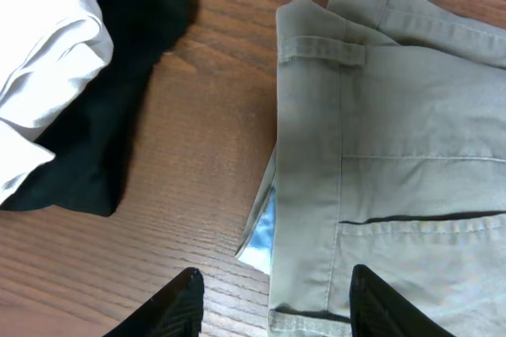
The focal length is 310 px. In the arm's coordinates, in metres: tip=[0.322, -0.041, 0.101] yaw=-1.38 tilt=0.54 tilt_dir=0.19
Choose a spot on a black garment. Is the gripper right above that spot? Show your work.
Black garment: pixel (76, 182)
Where the gripper would land: (267, 238)
Offset right in the image ~ -0.110 m
Offset up in the image ~ 0.033 m
Image right, in the arm's axes = (cos(yaw), sin(yaw)) = (cos(-1.38), sin(-1.38)) = (0.190, -0.982)
Image up, in the arm's axes = (-sin(yaw), cos(yaw)) = (0.982, 0.190)
Move = offset right * image right + offset up * image up = -0.110 * (0.190, -0.982) + 0.033 * (0.982, 0.190) = (0.012, 0.114) m
New position = tip + move = (0.322, -0.041) + (0.012, 0.114) = (0.334, 0.073) m
Length of the move = sqrt(0.012**2 + 0.114**2) = 0.115 m
Lined up (within 0.02 m)? 0.115 >= 0.02, so no
